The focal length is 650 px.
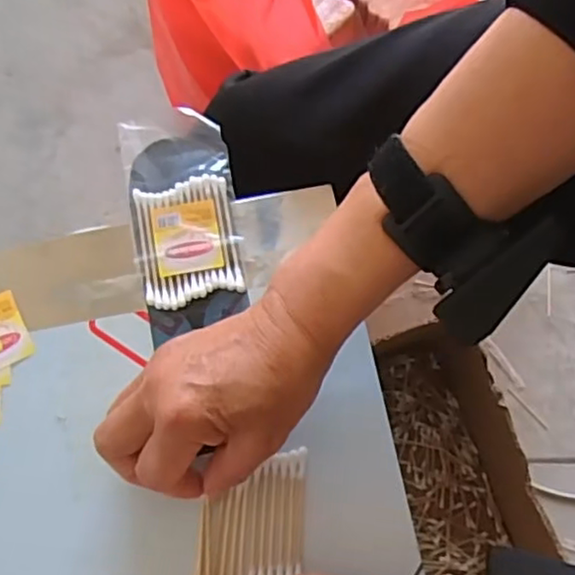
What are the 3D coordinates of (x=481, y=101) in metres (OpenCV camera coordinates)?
(0.081, -0.078, 0.272)

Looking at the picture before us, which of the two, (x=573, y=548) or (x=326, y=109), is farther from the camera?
(x=573, y=548)

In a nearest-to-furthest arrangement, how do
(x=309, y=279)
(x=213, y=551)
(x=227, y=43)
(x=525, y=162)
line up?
(x=525, y=162) < (x=309, y=279) < (x=213, y=551) < (x=227, y=43)

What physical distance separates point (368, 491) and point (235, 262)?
0.153 metres

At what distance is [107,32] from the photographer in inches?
37.69

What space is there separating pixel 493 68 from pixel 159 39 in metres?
0.580

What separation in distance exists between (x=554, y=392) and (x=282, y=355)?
0.620 m

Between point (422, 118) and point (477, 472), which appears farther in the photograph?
point (477, 472)

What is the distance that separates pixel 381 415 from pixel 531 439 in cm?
50.4

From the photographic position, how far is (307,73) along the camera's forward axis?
0.395 meters

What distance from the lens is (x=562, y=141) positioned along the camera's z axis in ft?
0.915

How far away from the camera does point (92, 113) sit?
36.64 inches

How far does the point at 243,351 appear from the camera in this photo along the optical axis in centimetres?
31.0

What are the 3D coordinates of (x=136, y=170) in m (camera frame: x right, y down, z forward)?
(-0.094, -0.073, 0.407)

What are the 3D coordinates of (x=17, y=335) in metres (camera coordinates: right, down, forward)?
(-0.160, 0.029, 0.383)

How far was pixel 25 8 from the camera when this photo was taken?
98.2 cm

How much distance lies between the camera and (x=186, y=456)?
0.302 m

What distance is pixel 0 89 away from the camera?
0.948 meters

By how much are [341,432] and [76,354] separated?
16.2cm

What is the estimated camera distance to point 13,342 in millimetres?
381

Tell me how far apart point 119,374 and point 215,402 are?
102 mm

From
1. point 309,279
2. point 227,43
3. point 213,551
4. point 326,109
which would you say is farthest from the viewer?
point 227,43

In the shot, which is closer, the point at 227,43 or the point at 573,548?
the point at 227,43
